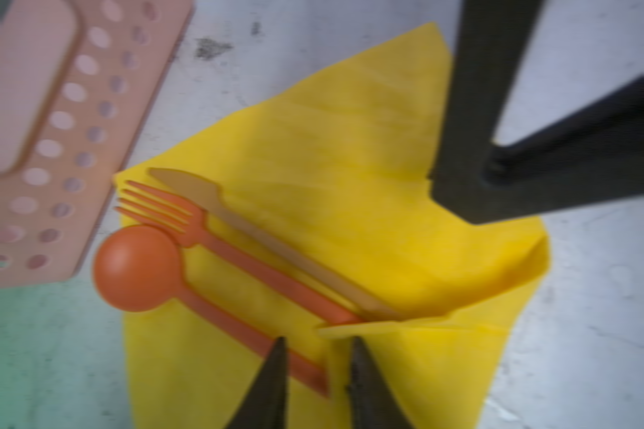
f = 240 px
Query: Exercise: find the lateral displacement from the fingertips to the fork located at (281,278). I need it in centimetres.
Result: left 1.7
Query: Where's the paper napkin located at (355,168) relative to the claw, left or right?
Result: right
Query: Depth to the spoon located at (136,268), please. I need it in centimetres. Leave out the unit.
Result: 12.1
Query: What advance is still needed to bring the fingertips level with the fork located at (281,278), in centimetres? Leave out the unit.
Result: 2.5
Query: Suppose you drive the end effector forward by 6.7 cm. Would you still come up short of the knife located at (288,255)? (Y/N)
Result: N
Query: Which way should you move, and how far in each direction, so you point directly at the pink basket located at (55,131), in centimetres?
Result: left 13.2 / up 6.7
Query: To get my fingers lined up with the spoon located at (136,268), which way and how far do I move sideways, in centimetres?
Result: left 9.0
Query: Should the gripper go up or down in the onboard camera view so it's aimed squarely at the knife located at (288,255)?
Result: up
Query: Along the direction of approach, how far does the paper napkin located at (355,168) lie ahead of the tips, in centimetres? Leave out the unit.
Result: 4.7
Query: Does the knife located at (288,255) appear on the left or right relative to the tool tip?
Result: left
